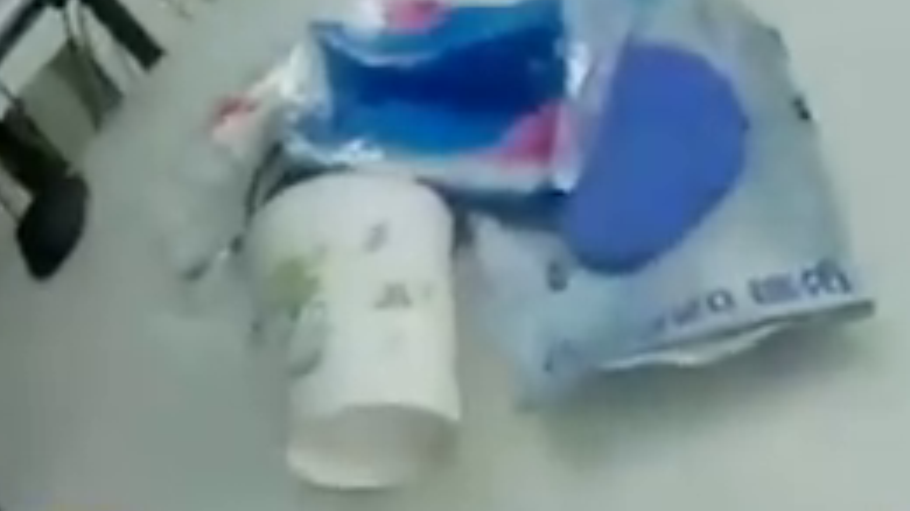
The paper cup @ (x=355, y=246) has a width of 54 mm.
End to end, the paper cup @ (x=355, y=246) spans about 100 mm.
